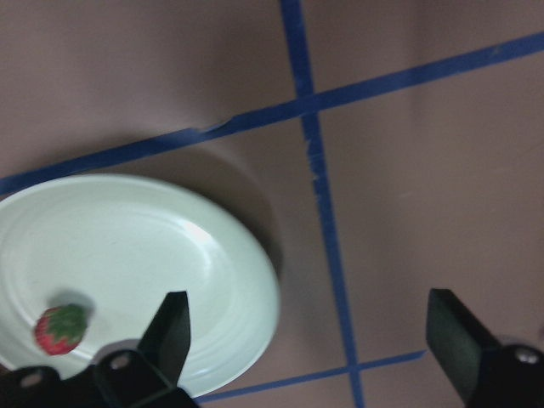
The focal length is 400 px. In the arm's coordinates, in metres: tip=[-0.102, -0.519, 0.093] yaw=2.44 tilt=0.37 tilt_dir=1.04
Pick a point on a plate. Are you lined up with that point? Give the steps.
Plate: pixel (108, 242)
Going straight down, the gripper lands at: (289, 184)
Gap right in the picture ≈ -0.113 m
Gap up in the picture ≈ -0.031 m
Picture right, in the arm's axes = (cos(yaw), sin(yaw)) = (cos(2.44), sin(2.44)) = (-0.764, 0.645)
Picture up, in the arm's axes = (-sin(yaw), cos(yaw)) = (-0.645, -0.764)
Move = gap right · picture right + gap up · picture up = -0.113 · (-0.764, 0.645) + (-0.031) · (-0.645, -0.764) = (0.106, -0.049) m
Target = tip + move = (-0.102, -0.519) + (0.106, -0.049) = (0.004, -0.568) m
Length of the move = √(0.106² + (-0.049)²) = 0.117 m
Lined up (within 0.02 m)? 0.117 ≥ 0.02, so no
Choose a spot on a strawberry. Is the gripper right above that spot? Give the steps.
Strawberry: pixel (59, 331)
Going straight down, the gripper lands at: (289, 184)
Gap right in the picture ≈ -0.148 m
Gap up in the picture ≈ -0.082 m
Picture right, in the arm's axes = (cos(yaw), sin(yaw)) = (cos(2.44), sin(2.44)) = (-0.764, 0.645)
Picture up, in the arm's axes = (-sin(yaw), cos(yaw)) = (-0.645, -0.764)
Move = gap right · picture right + gap up · picture up = -0.148 · (-0.764, 0.645) + (-0.082) · (-0.645, -0.764) = (0.166, -0.033) m
Target = tip + move = (-0.102, -0.519) + (0.166, -0.033) = (0.064, -0.552) m
Length of the move = √(0.166² + (-0.033)²) = 0.169 m
Lined up (within 0.02 m)? 0.169 ≥ 0.02, so no
